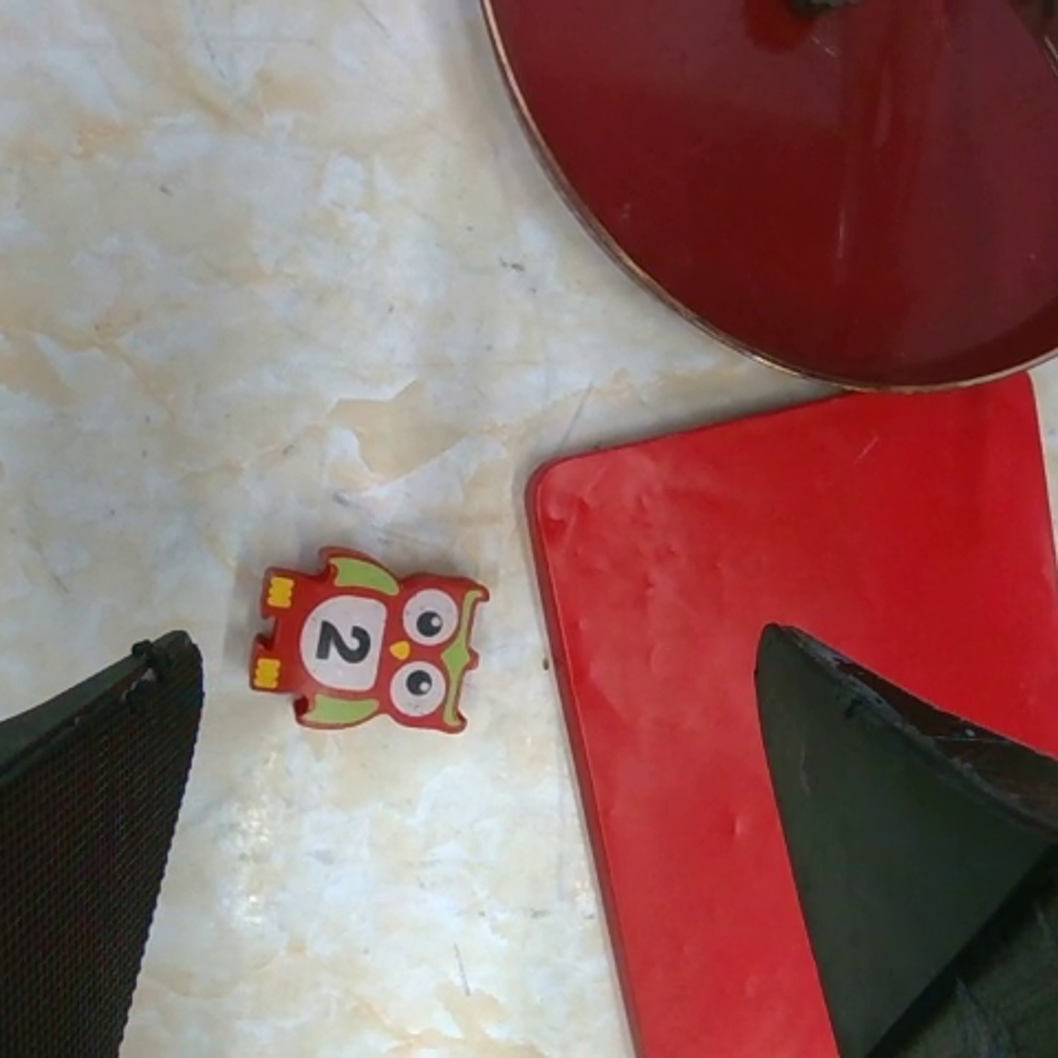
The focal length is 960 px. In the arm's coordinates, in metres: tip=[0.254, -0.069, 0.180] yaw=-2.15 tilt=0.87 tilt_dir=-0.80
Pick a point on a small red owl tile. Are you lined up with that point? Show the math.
Small red owl tile: at (369, 642)
Going straight down, the gripper lands at: (361, 578)
Gap right in the picture: about 0.002 m
Gap up in the picture: about -0.020 m
Picture right, in the arm's axes = (cos(yaw), sin(yaw)) = (cos(-2.15), sin(-2.15)) = (-0.547, -0.837)
Picture up, in the arm's axes = (-sin(yaw), cos(yaw)) = (0.837, -0.547)
Move = gap right * picture right + gap up * picture up = 0.002 * (-0.547, -0.837) + (-0.020) * (0.837, -0.547) = (-0.018, 0.009) m
Goal = tip + move = (0.254, -0.069) + (-0.018, 0.009) = (0.236, -0.060) m
Distance to move = sqrt((-0.018)^2 + 0.009^2) = 0.02012 m
Lined up (within 0.02 m)? 0.02012 >= 0.02, so no
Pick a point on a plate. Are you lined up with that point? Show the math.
Plate: at (849, 199)
Going straight down, the gripper lands at: (361, 578)
Gap right in the picture: about 0.175 m
Gap up in the picture: about 0.132 m
Picture right, in the arm's axes = (cos(yaw), sin(yaw)) = (cos(-2.15), sin(-2.15)) = (-0.547, -0.837)
Picture up, in the arm's axes = (-sin(yaw), cos(yaw)) = (0.837, -0.547)
Move = gap right * picture right + gap up * picture up = 0.175 * (-0.547, -0.837) + 0.132 * (0.837, -0.547) = (0.015, -0.219) m
Goal = tip + move = (0.254, -0.069) + (0.015, -0.219) = (0.269, -0.288) m
Distance to move = sqrt(0.015^2 + (-0.219)^2) = 0.220 m
Lined up (within 0.02 m)? 0.220 >= 0.02, so no
